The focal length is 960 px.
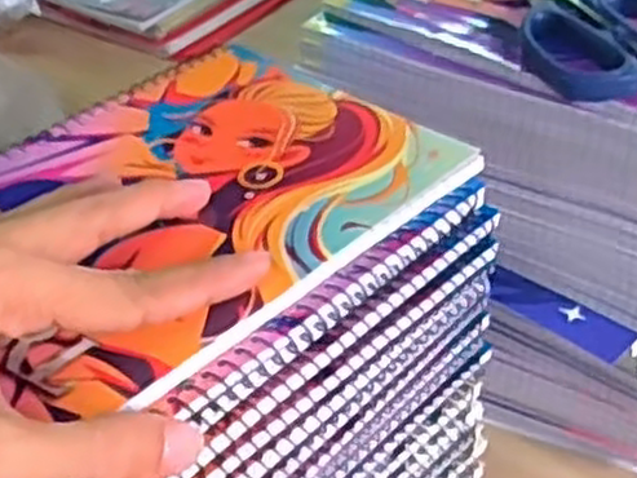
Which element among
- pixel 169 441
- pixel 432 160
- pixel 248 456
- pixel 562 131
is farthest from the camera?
pixel 562 131

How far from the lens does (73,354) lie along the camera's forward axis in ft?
0.96

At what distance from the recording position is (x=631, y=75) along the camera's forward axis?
0.37m

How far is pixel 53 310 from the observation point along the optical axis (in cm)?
27.1

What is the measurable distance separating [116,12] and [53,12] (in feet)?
0.22

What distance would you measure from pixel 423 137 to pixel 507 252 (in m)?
0.13

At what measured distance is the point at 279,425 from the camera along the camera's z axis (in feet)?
1.03

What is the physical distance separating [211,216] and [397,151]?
7.3 centimetres

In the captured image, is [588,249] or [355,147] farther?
[588,249]

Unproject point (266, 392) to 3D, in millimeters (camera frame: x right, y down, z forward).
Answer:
(-16, 48, 307)

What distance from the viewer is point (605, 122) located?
0.38m

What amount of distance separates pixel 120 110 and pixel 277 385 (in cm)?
15.1

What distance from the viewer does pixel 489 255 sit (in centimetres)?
37.0

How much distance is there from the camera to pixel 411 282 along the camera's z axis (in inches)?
13.57

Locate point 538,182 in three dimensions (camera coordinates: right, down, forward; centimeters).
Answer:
(10.0, -2.6, 43.0)

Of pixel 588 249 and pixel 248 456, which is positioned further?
pixel 588 249

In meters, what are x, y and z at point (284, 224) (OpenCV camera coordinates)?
(-0.011, -0.005, 0.332)

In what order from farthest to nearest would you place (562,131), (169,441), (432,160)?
(562,131) → (432,160) → (169,441)

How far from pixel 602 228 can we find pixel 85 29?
0.71 metres

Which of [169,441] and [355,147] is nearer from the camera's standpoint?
[169,441]

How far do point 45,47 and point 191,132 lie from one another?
72.1 cm

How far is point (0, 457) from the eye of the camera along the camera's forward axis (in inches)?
9.41

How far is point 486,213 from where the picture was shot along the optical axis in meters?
0.37
